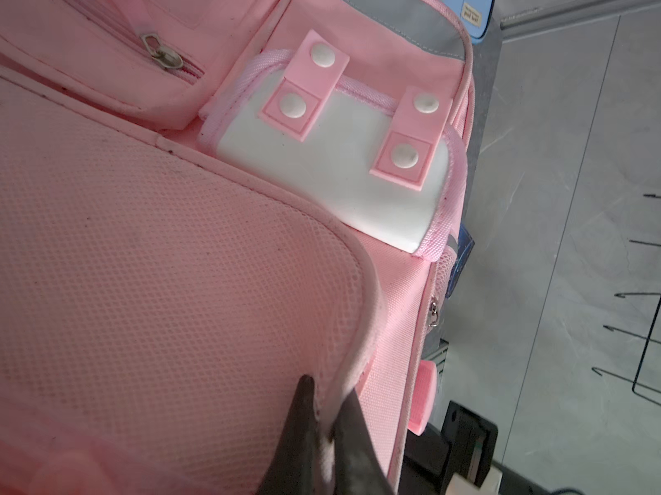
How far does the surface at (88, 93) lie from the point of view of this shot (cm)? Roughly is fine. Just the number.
11

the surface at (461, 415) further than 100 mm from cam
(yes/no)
Yes

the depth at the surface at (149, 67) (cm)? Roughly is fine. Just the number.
13

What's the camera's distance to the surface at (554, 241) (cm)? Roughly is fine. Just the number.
61

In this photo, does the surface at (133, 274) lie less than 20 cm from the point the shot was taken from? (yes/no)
Yes

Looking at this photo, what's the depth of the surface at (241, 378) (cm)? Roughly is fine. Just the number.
9

